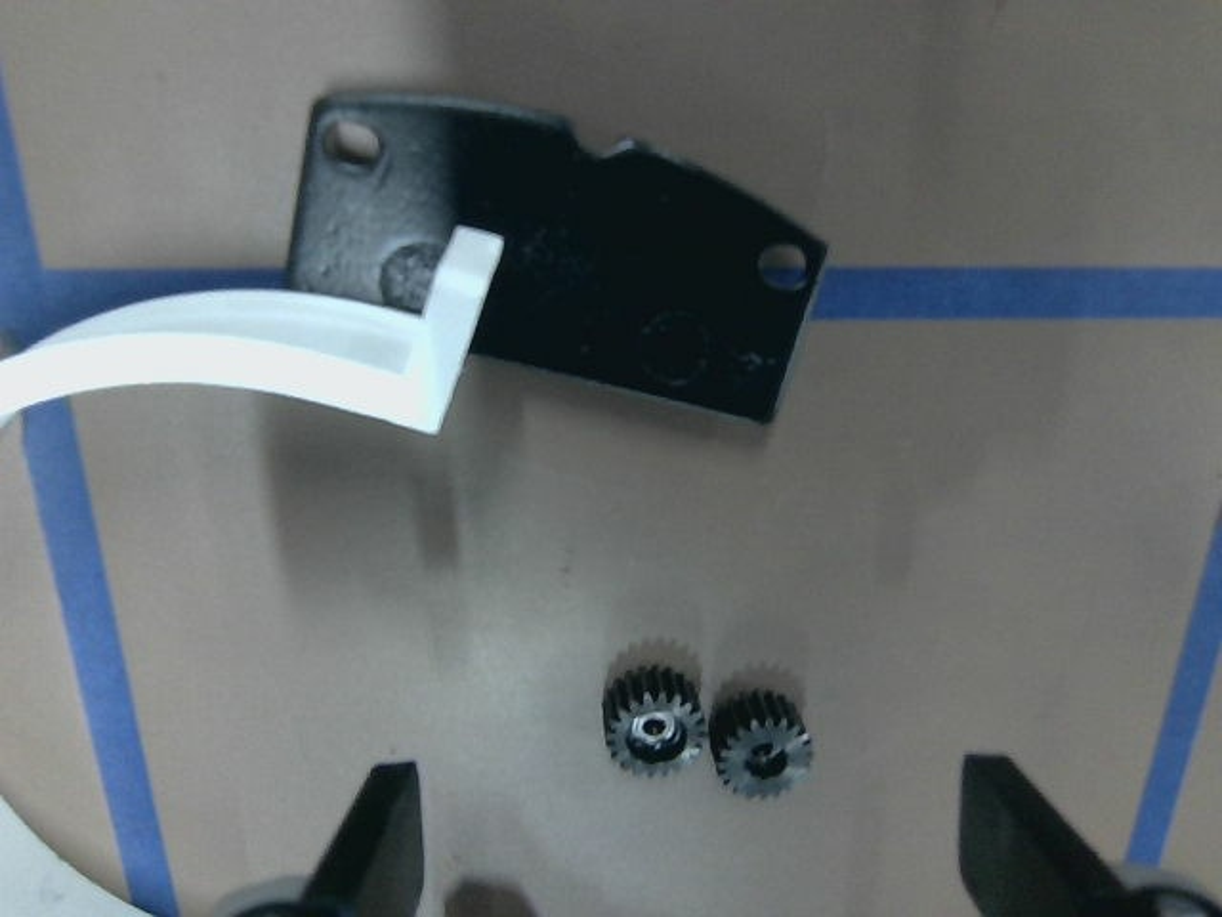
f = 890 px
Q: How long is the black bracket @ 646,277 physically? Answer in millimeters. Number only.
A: 89
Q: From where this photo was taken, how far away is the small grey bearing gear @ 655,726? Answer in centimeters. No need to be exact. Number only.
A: 19
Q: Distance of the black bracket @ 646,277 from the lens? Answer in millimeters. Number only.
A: 154
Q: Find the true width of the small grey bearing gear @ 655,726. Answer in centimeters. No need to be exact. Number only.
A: 2
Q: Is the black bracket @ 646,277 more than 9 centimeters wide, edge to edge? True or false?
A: false
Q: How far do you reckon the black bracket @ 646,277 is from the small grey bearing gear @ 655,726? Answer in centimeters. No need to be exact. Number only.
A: 10
